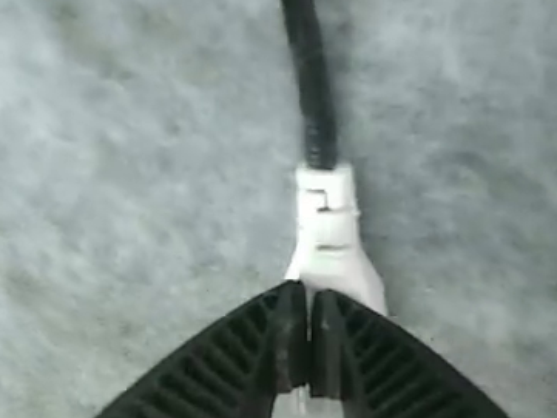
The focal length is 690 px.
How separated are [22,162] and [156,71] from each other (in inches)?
1.30

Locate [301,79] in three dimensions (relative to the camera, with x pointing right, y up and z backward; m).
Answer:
(0.004, 0.020, -0.108)

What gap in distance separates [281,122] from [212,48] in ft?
0.052

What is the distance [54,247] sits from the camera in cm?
13.9

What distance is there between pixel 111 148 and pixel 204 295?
1.32 inches

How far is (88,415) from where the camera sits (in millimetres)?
165

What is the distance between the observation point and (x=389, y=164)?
0.113 metres

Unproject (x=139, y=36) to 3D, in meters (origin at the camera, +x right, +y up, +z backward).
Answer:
(-0.021, 0.027, -0.111)

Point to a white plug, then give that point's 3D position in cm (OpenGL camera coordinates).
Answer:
[330, 227], at (0.9, -0.3, -11.9)

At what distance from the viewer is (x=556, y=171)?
0.350ft

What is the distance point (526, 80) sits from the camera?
100 millimetres

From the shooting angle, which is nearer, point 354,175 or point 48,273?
point 354,175

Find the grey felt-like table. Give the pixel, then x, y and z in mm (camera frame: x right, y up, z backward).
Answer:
(42, 54), at (-37, 25, -116)

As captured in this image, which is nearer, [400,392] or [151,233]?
[400,392]

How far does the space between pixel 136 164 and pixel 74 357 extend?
0.053m

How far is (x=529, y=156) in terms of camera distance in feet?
0.350

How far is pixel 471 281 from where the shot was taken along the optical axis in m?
0.122

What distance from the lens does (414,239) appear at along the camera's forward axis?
12.0 cm
